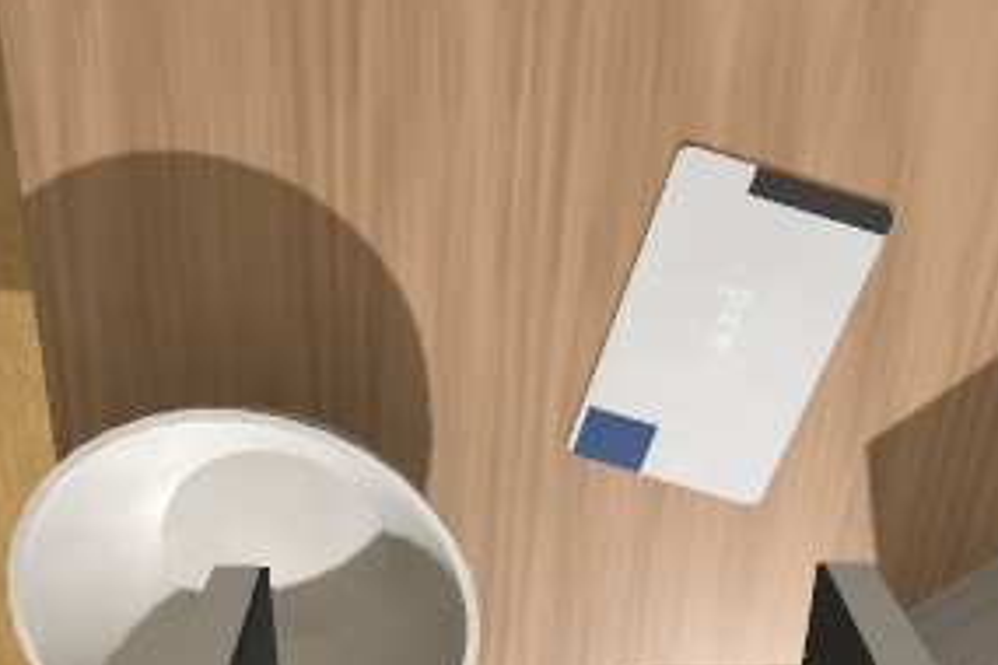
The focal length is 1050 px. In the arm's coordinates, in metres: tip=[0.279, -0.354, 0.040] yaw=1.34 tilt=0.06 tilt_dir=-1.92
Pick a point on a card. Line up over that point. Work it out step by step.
Card: at (726, 323)
Where the gripper would land: (545, 363)
Offset right in the picture ≈ 0.044 m
Offset up in the picture ≈ 0.012 m
Picture right, in the arm's axes = (cos(yaw), sin(yaw)) = (cos(1.34), sin(1.34)) = (0.229, 0.973)
Picture up, in the arm's axes = (-sin(yaw), cos(yaw)) = (-0.973, 0.229)
Move = offset right · picture right + offset up · picture up = 0.044 · (0.229, 0.973) + 0.012 · (-0.973, 0.229) = (-0.002, 0.046) m
Target = tip + move = (0.279, -0.354) + (-0.002, 0.046) = (0.277, -0.308) m
Distance to move = √((-0.002)² + 0.046²) = 0.046 m
Already lined up (within 0.02 m)? 0.046 ≥ 0.02, so no
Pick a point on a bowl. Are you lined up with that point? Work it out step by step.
Bowl: at (288, 512)
Where the gripper would land: (545, 363)
Offset right in the picture ≈ -0.069 m
Offset up in the picture ≈ -0.044 m
Picture right, in the arm's axes = (cos(yaw), sin(yaw)) = (cos(1.34), sin(1.34)) = (0.229, 0.973)
Picture up, in the arm's axes = (-sin(yaw), cos(yaw)) = (-0.973, 0.229)
Move = offset right · picture right + offset up · picture up = -0.069 · (0.229, 0.973) + (-0.044) · (-0.973, 0.229) = (0.027, -0.077) m
Target = tip + move = (0.279, -0.354) + (0.027, -0.077) = (0.306, -0.431) m
Distance to move = √(0.027² + (-0.077)²) = 0.082 m
Lined up (within 0.02 m)? 0.082 ≥ 0.02, so no
